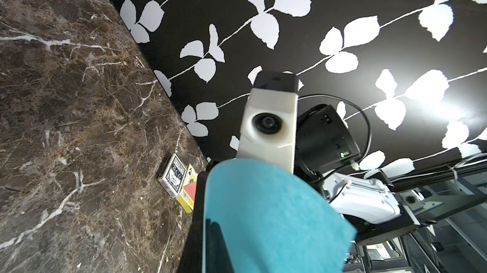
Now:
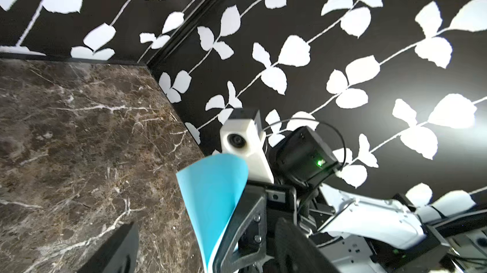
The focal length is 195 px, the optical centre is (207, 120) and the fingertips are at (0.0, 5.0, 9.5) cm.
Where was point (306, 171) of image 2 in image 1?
[323, 160]
